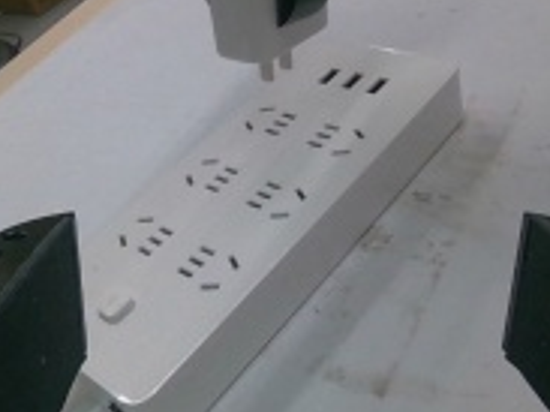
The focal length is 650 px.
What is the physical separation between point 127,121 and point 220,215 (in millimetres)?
162

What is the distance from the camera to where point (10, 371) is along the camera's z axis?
0.08m

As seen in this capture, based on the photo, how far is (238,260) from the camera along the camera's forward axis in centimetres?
24.9

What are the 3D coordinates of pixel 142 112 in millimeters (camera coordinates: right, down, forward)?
(-83, -58, 409)

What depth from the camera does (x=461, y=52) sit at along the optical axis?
1.217ft

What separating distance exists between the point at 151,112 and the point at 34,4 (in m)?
2.49

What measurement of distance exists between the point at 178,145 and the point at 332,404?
194 millimetres

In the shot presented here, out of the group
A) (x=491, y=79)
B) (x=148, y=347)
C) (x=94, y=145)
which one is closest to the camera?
(x=148, y=347)

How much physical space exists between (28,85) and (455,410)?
39.4 centimetres

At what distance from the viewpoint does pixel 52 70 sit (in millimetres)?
492

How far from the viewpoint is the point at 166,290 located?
0.805ft

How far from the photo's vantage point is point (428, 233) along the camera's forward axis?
276 mm

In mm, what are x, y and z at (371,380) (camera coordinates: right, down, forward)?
(34, 62, 229)

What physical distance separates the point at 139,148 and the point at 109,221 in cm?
6.1

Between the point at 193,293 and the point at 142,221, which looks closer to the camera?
the point at 193,293

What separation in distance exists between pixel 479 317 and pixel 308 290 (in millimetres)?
65

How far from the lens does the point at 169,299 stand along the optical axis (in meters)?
0.24

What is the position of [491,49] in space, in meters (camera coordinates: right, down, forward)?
(0.116, -0.084, 0.365)

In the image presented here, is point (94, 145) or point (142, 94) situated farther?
point (142, 94)

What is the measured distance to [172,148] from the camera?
0.37 meters

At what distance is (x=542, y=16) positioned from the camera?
37.8 centimetres

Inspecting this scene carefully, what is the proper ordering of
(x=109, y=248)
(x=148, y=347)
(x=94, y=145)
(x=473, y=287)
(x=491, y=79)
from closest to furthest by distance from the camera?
(x=148, y=347) < (x=473, y=287) < (x=109, y=248) < (x=491, y=79) < (x=94, y=145)

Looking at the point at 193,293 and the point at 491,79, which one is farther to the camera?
the point at 491,79
